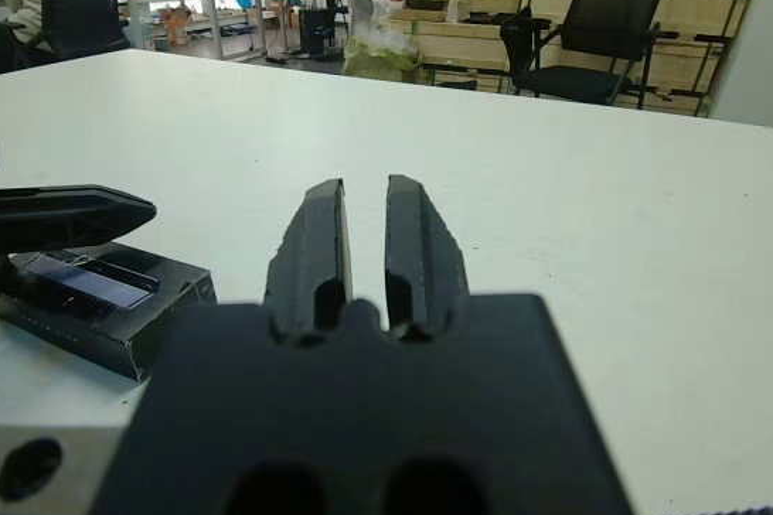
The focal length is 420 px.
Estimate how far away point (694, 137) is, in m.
0.490
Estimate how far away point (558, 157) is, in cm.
42.8
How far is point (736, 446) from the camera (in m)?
0.164
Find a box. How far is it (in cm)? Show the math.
Location: (104, 302)
Edges: (78, 354), (125, 246)
Size in the image = sqrt((125 - 78)^2 + (354 - 246)^2) = 118 px
Physical size ≈ 6.0 cm
Depth = focal length * physical size / size in the image = 420 * 6.0 / 118 = 21.4 cm
